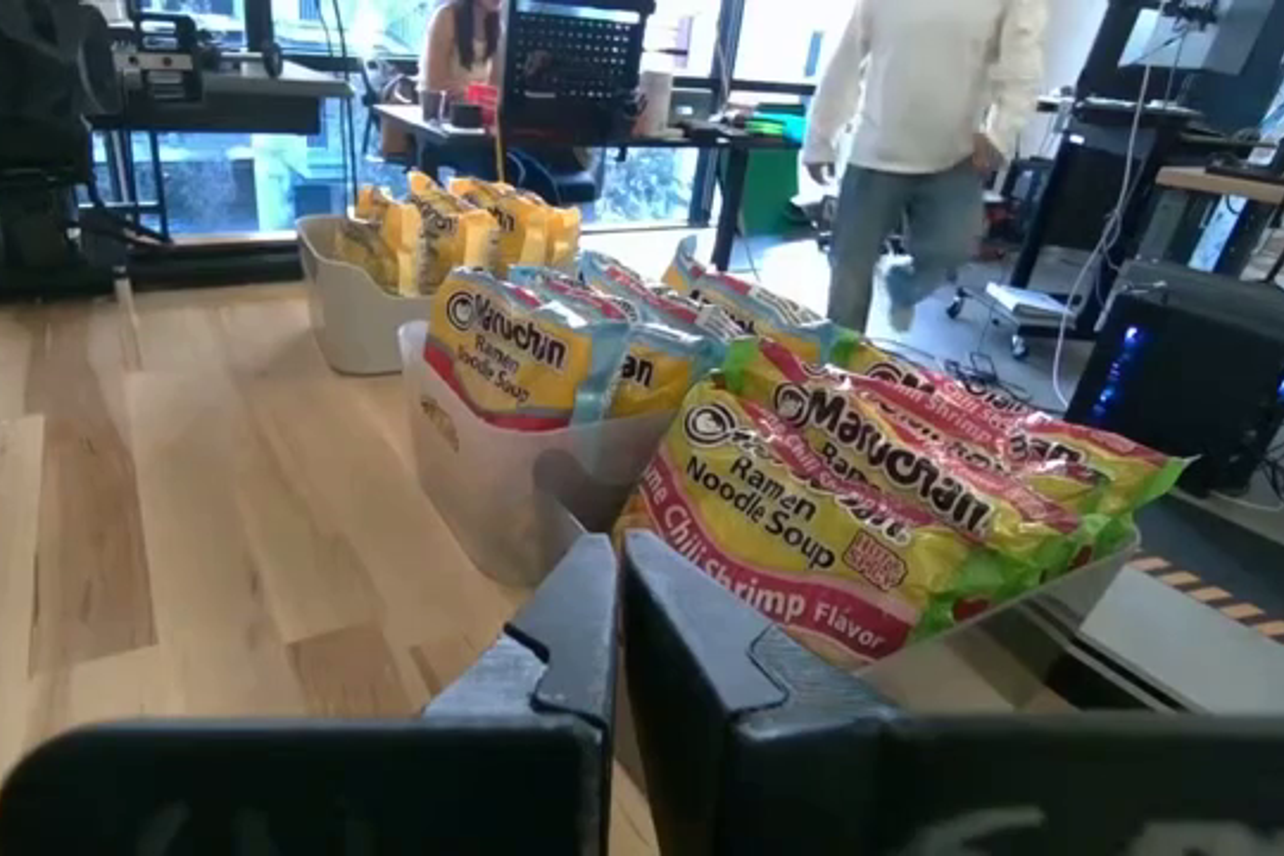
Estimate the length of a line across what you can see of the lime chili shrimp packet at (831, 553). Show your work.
Actual size ≈ 11.6 cm
Endpoints: (659, 454), (954, 624)
Apparent size = √((954 - 659)² + (624 - 454)²) = 340 px
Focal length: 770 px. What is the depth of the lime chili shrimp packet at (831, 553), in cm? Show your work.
Depth = focal length × actual size / apparent size = 770 × 11.6 / 340 = 26.3 cm
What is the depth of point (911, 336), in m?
3.422
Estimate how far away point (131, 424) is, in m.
0.457
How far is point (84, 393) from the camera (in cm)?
48.6
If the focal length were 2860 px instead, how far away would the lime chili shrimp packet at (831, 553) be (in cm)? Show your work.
Depth = focal length × actual size / apparent size = 2860 × 11.6 / 340 = 97.6 cm
